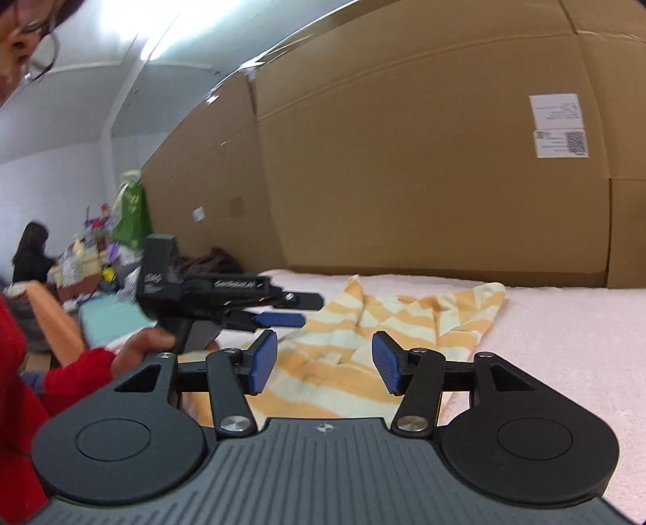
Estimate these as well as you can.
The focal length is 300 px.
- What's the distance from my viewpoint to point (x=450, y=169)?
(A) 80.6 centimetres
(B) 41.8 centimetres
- (B)
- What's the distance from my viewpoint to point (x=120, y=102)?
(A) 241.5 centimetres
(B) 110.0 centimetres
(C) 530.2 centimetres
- (A)
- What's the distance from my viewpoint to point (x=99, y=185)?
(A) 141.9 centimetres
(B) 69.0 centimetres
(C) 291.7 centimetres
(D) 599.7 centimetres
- (C)
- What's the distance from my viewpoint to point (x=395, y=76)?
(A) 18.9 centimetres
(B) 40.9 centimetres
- (B)
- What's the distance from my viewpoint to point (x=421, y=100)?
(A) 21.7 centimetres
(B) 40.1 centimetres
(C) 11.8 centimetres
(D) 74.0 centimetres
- (B)
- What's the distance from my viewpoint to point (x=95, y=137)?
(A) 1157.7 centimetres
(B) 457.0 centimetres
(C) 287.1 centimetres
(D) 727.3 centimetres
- (C)
